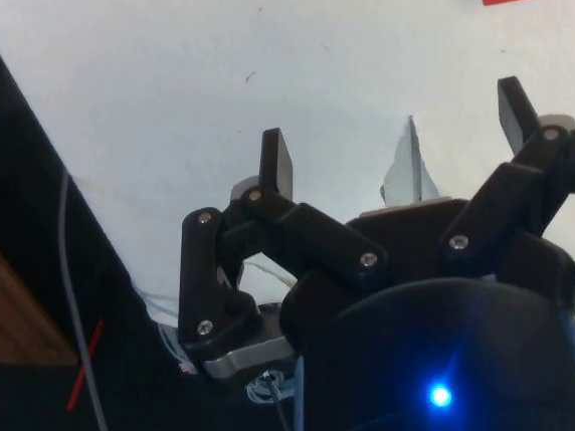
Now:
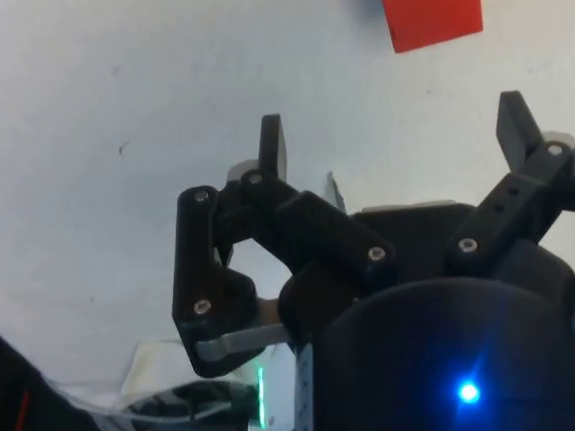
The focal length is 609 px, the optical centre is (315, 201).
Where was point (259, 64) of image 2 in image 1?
[370, 14]
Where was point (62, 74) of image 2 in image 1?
[217, 9]
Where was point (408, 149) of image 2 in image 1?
[479, 101]
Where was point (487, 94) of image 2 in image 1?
[549, 58]
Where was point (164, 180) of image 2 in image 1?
[275, 109]
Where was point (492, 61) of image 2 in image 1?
[558, 28]
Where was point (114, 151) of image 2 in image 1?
[241, 79]
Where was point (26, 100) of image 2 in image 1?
[185, 28]
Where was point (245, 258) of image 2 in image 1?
[327, 191]
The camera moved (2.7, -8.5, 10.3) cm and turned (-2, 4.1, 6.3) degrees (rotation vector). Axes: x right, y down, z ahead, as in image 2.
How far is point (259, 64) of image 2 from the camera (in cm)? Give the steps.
Same point in image 1: (370, 14)
Lens distortion: small
With the camera's turn undone = (370, 14) rotated by (2, -4.1, -6.3) degrees = (305, -12)
Parallax in y = -12 - 64 = -76 px
Pixels from centre = -12 - 201 = -213 px
Depth = (focal length * move down - pixels from centre * move ahead) / parallax = (609 * (-8.5) - (-213) * 10.3) / (-76) = (-5176.5 - (-2193.9)) / (-76) = -2982.6 / (-76) = 39.2 cm
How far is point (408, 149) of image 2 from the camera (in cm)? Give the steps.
Same point in image 1: (479, 101)
Lens distortion: small
With the camera's turn undone = (479, 101) rotated by (2, -4.1, -6.3) degrees = (421, 66)
Parallax in y = 66 - 149 = -83 px
Pixels from centre = 66 - 201 = -135 px
Depth = (focal length * move down - pixels from centre * move ahead) / parallax = (609 * (-8.5) - (-135) * 10.3) / (-83) = (-5176.5 - (-1390.5)) / (-83) = -3786 / (-83) = 45.6 cm
